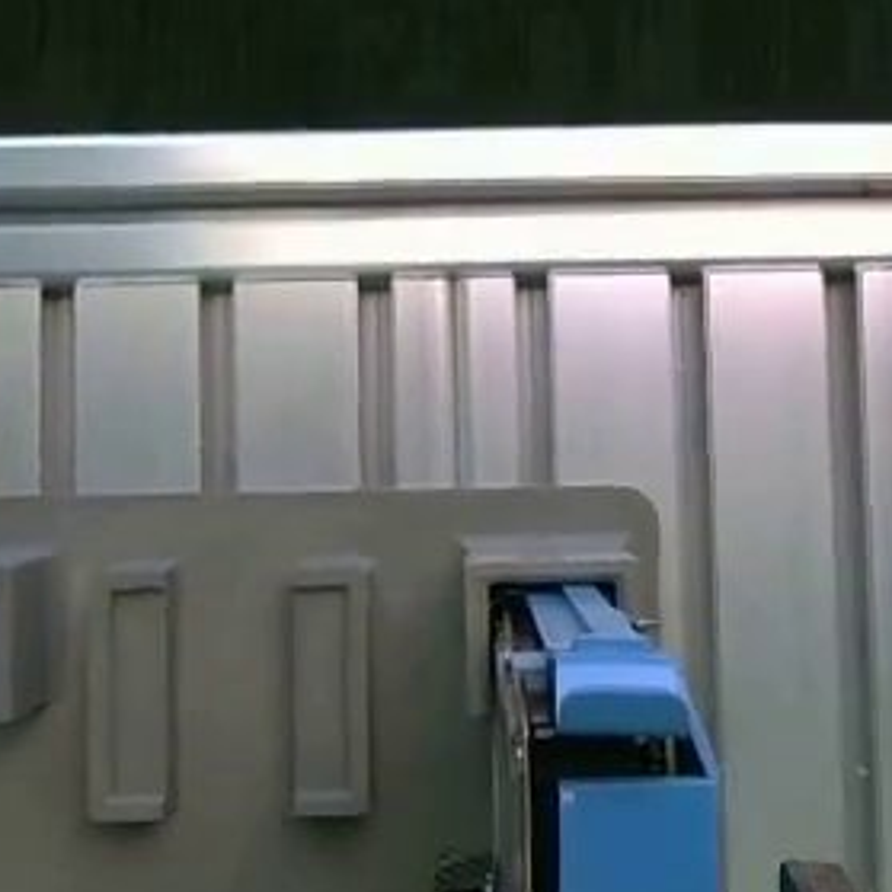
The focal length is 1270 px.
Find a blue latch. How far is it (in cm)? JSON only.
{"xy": [637, 832], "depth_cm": 16.0}
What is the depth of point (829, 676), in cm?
32.2
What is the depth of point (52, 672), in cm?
30.0
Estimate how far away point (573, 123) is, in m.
1.155
